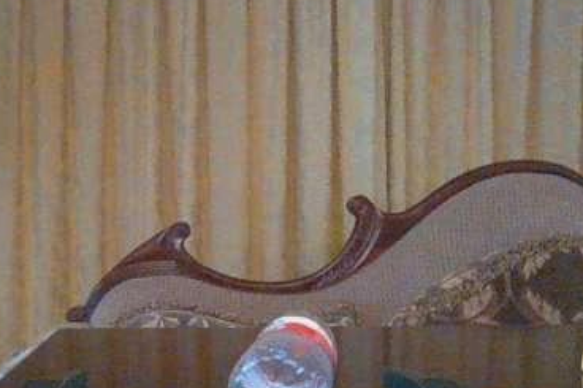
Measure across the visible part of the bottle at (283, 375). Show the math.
Real span ~ 6.6 cm
Opposite edges: (232, 370), (335, 380)
Apparent span = sqrt((335 - 232)**2 + (380 - 370)**2) = 103 px
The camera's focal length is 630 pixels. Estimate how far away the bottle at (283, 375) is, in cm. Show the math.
Distance = focal length * real span / apparent span = 630 * 6.6 / 103 = 40.4 cm
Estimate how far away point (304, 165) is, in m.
2.43
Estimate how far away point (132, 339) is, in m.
0.68
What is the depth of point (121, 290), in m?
1.90
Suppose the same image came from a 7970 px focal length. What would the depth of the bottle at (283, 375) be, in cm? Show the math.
Distance = focal length * real span / apparent span = 7970 * 6.6 / 103 = 510.7 cm
